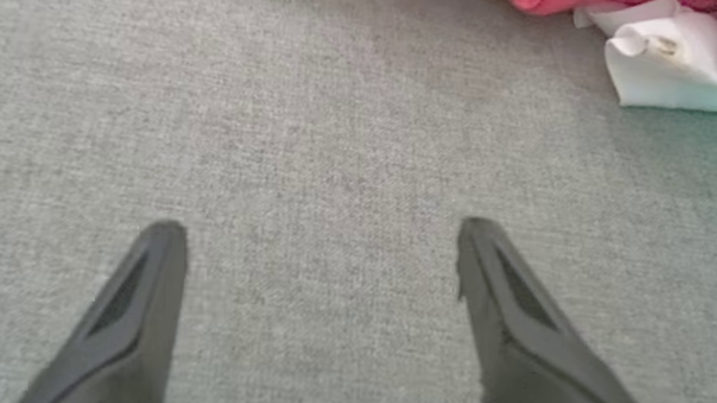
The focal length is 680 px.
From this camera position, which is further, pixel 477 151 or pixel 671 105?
pixel 671 105

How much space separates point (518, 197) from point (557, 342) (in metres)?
0.099

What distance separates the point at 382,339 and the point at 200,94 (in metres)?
0.079

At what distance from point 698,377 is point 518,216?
0.054 m

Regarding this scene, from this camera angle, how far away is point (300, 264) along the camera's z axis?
151mm

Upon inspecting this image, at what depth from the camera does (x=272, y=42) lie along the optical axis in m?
0.195

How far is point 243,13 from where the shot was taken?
20.1 cm

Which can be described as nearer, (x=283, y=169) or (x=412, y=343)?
(x=412, y=343)

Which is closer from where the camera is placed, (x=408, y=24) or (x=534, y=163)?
(x=534, y=163)

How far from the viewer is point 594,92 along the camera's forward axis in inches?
8.48

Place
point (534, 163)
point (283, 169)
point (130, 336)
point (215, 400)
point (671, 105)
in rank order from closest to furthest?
1. point (130, 336)
2. point (215, 400)
3. point (283, 169)
4. point (534, 163)
5. point (671, 105)

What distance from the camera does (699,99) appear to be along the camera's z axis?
0.703 ft

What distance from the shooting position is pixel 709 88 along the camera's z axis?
0.672 ft

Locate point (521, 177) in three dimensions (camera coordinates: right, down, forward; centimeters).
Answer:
(4.3, -0.6, 18.4)

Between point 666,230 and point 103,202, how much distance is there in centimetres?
14.3

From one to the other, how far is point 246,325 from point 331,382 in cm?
2.1

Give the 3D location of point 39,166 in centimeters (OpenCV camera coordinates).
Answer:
(-7.2, -0.8, 15.0)

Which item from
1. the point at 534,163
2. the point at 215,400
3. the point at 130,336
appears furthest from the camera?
the point at 534,163

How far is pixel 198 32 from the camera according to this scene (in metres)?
0.191

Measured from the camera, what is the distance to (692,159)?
8.13 inches

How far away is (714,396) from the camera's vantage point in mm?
155

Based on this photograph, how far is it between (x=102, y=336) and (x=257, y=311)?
62 mm

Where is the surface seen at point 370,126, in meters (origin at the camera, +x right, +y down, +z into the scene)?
(0.003, -0.020, 0.182)
